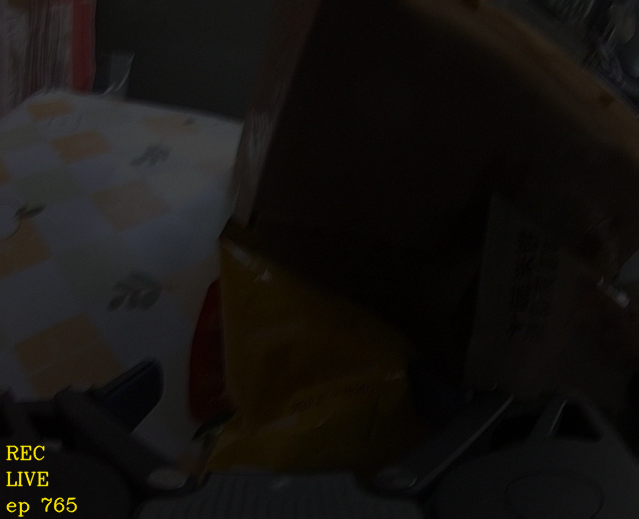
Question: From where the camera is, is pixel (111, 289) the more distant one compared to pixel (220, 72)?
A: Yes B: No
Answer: B

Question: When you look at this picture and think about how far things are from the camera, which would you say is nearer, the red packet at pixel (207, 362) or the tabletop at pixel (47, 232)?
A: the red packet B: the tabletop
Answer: A

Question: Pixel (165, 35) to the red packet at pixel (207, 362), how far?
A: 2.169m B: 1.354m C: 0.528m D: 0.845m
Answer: B

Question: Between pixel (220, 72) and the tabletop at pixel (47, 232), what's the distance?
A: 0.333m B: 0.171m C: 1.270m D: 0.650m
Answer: C

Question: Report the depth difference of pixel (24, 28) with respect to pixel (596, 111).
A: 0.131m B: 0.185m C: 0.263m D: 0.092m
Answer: B

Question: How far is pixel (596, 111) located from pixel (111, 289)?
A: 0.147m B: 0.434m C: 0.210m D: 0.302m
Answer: D

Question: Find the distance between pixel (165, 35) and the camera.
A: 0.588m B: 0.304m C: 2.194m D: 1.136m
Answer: D

